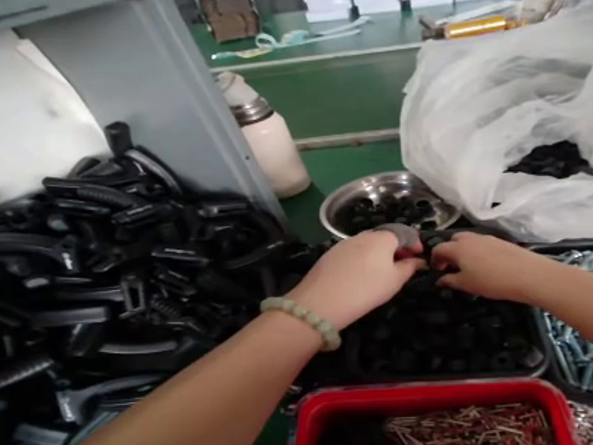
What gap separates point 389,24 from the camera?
6.231ft

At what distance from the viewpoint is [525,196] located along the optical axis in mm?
408

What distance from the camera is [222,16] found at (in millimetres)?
1839

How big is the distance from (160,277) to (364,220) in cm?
29.8

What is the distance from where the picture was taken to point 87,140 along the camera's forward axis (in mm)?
594

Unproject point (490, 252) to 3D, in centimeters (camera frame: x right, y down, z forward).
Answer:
(16.0, 3.3, 34.9)

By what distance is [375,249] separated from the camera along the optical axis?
33.8cm

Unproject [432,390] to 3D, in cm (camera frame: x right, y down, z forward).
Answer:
(10.4, 16.9, 32.7)

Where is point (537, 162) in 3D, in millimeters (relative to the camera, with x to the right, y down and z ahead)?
(324, -109, 562)

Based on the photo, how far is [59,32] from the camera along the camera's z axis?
0.497m

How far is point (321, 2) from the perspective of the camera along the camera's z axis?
1.890 meters

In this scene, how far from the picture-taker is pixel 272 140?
673 mm

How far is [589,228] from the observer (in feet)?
1.279
